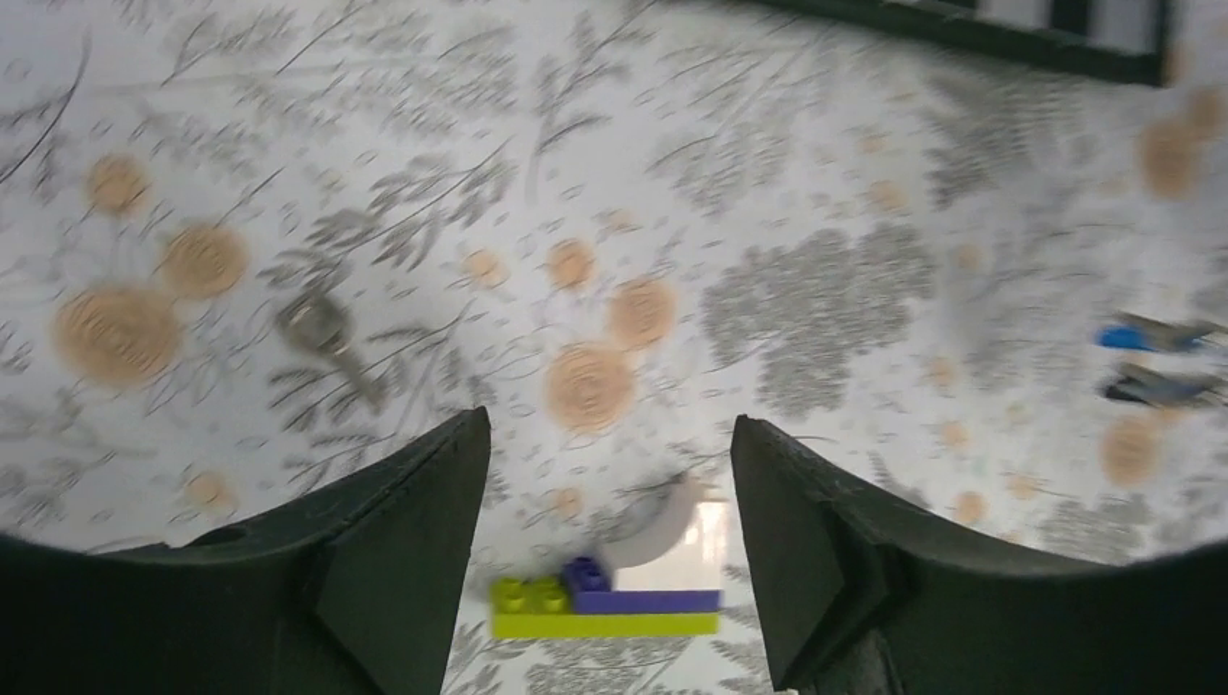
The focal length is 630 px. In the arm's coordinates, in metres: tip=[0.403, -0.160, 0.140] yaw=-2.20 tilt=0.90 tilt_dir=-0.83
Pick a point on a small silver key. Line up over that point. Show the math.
Small silver key: at (313, 322)
Spot straight below the gripper: (539, 397)
Gap right in the picture ≈ -0.092 m
Gap up in the picture ≈ 0.031 m
Picture right, in the arm's axes = (cos(yaw), sin(yaw)) = (cos(-2.20), sin(-2.20)) = (-0.589, -0.808)
Picture up, in the arm's axes = (-sin(yaw), cos(yaw)) = (0.808, -0.589)
Move = gap right × picture right + gap up × picture up = -0.092 × (-0.589, -0.808) + 0.031 × (0.808, -0.589) = (0.079, 0.056) m
Target = tip + move = (0.403, -0.160) + (0.079, 0.056) = (0.482, -0.104) m
Distance to move = √(0.079² + 0.056²) = 0.097 m
Already lined up (within 0.02 m)? 0.097 ≥ 0.02, so no
